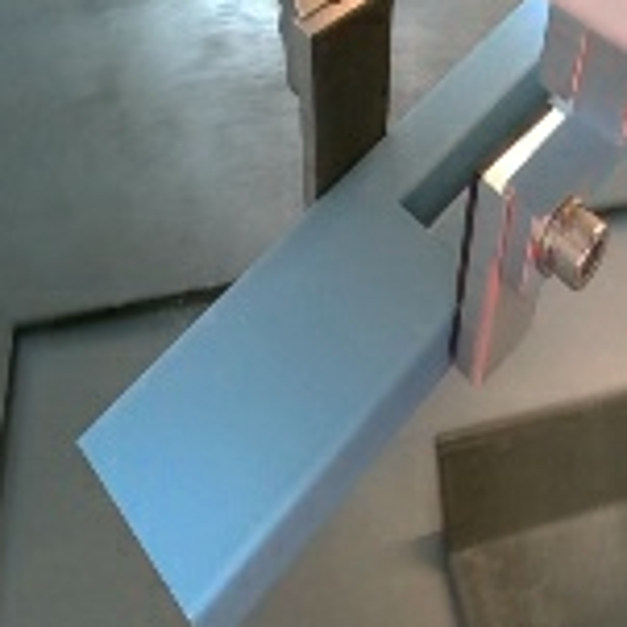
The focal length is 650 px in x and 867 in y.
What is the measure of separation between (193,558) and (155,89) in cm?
28.9

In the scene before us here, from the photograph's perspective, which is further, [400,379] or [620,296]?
[620,296]

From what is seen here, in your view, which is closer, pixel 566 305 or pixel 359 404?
pixel 359 404

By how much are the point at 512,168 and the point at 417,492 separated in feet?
0.70

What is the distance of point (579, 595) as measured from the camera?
26.6 centimetres

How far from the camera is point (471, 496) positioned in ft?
0.92

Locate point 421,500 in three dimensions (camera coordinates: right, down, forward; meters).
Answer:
(0.052, 0.067, 0.305)

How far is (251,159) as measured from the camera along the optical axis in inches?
14.75

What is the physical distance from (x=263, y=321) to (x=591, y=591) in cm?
20.5

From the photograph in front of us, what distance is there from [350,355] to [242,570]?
38 millimetres

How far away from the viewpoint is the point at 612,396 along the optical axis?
0.28m

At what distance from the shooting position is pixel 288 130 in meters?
0.38

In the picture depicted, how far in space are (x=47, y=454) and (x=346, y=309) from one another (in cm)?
24.6

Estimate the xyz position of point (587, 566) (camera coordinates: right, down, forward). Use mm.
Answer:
(122, 84, 273)

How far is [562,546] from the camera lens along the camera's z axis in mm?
279

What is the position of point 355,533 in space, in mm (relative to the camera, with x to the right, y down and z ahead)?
(19, 77, 298)

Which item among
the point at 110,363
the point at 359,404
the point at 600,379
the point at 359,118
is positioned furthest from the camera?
the point at 110,363

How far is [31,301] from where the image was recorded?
368mm

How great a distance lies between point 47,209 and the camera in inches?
14.49

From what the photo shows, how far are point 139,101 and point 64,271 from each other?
0.264 feet

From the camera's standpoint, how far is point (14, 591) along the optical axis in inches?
11.57

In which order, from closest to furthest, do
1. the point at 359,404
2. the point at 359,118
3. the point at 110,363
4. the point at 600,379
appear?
the point at 359,404 < the point at 359,118 < the point at 600,379 < the point at 110,363
